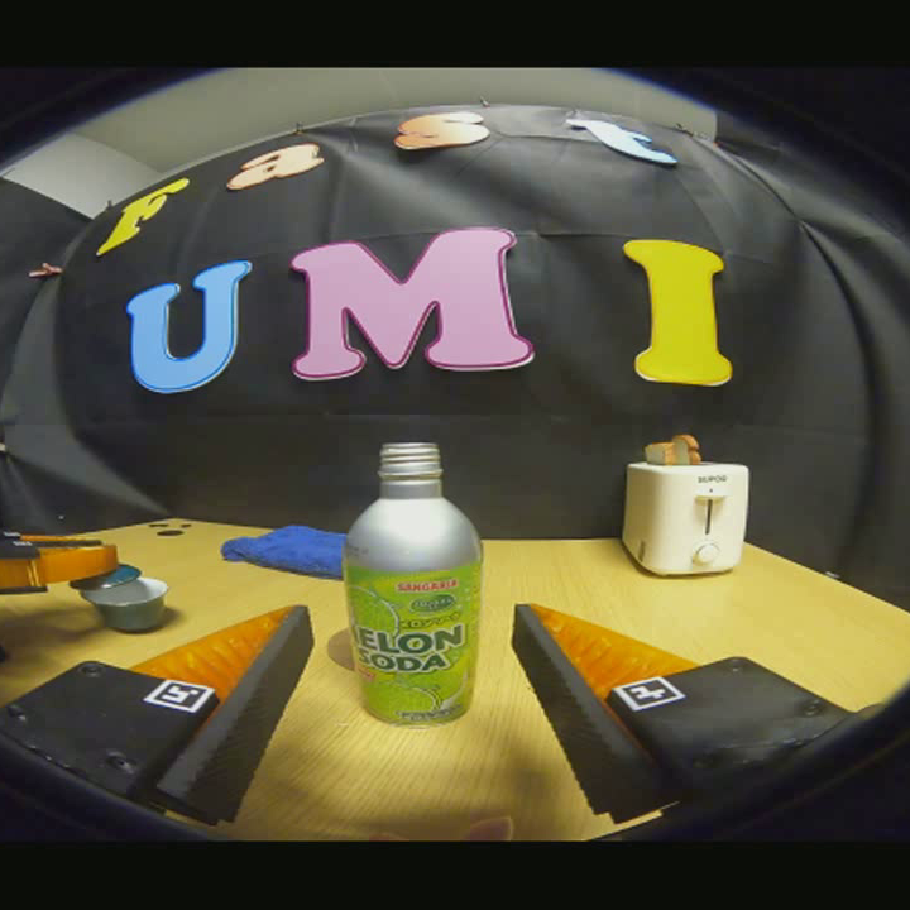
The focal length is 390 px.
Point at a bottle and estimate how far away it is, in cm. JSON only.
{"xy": [412, 551], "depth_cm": 16.0}
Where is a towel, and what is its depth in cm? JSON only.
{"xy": [300, 551], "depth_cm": 48.9}
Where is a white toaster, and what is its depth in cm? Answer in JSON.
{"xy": [688, 497], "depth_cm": 33.9}
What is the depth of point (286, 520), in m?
0.68
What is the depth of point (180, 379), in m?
0.60
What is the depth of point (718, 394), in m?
0.45
